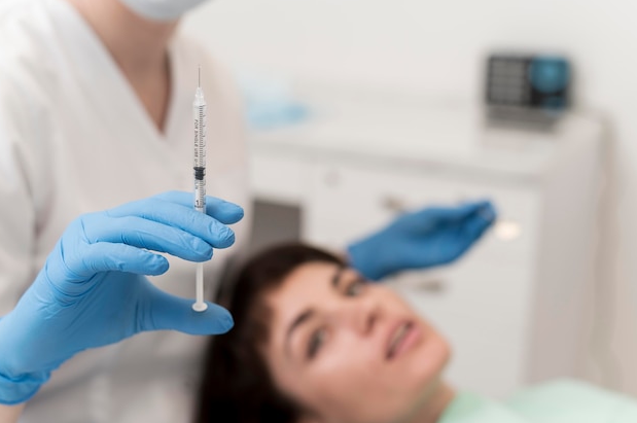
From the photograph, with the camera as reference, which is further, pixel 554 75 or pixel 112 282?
pixel 554 75

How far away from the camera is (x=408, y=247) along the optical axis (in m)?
1.25

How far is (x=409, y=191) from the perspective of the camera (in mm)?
1565

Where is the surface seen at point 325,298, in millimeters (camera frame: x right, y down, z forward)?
(10, 118, 1108)

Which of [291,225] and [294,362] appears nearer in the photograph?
[294,362]

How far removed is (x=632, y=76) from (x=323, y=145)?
701mm

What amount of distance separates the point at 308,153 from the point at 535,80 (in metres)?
0.53

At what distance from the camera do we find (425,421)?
113cm

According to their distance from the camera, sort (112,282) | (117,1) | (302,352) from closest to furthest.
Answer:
(112,282) < (117,1) < (302,352)

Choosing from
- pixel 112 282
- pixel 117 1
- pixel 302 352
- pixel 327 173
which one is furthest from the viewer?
pixel 327 173

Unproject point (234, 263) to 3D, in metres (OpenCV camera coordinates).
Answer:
(-0.13, 0.08, 1.22)

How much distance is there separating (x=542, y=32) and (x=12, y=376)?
1.38 metres

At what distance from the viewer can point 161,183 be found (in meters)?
0.99

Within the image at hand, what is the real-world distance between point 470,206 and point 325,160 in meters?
0.49

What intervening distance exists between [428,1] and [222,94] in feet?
2.90

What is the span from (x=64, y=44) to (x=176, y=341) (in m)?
0.40

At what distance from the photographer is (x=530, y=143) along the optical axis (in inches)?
62.1

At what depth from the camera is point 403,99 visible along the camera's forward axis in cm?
199

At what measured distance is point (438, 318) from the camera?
1590 mm

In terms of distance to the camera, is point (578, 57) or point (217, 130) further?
point (578, 57)

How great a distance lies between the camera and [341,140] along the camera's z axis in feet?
5.35

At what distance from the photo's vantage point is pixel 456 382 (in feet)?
5.17

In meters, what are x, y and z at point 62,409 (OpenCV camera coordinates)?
(-0.30, 0.23, 0.97)
